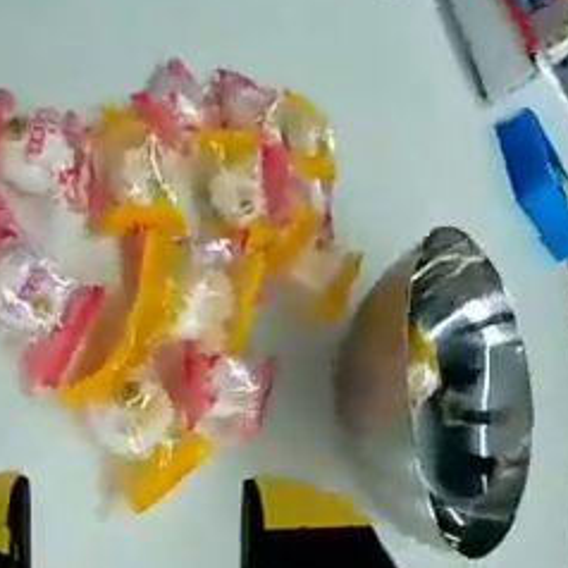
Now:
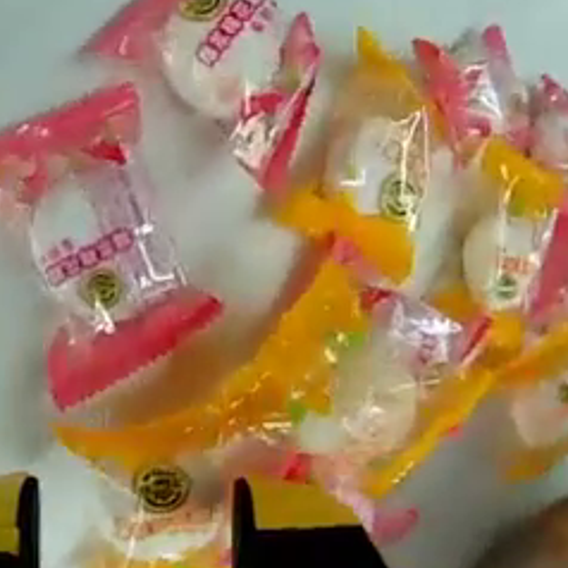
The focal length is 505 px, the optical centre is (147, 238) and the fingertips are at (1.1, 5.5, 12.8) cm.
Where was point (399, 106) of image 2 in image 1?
[138, 137]
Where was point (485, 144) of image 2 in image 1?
[195, 136]
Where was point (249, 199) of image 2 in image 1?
[80, 226]
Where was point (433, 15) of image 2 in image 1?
[133, 69]
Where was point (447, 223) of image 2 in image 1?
[193, 189]
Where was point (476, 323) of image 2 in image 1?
[239, 234]
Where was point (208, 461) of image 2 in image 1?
[144, 369]
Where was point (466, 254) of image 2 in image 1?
[213, 200]
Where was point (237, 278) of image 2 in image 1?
[97, 270]
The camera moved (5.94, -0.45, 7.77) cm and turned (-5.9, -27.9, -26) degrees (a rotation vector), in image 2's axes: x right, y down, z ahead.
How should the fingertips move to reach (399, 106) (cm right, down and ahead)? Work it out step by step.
Match in image 1: (138, 137)
Lens distortion: too large to triangulate
Depth by eye ≈ 13.4 cm
Right of the camera ≈ 7.5 cm
Down from the camera ≈ -4.0 cm
Offset = (right, down, depth) - fingertips = (7.5, -4.0, 13.4) - (1.1, 5.5, 12.8) = (6.4, -9.5, 0.6) cm
Would closing now pinch that exact spot? no
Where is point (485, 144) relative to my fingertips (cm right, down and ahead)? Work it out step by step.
Match in image 1: (195, 136)
Lens distortion: too large to triangulate
Depth by eye ≈ 14.1 cm
Right of the camera ≈ 11.4 cm
Down from the camera ≈ -3.2 cm
Offset = (right, down, depth) - fingertips = (11.4, -3.2, 14.1) - (1.1, 5.5, 12.8) = (10.3, -8.7, 1.3) cm
Would closing now pinch that exact spot? no
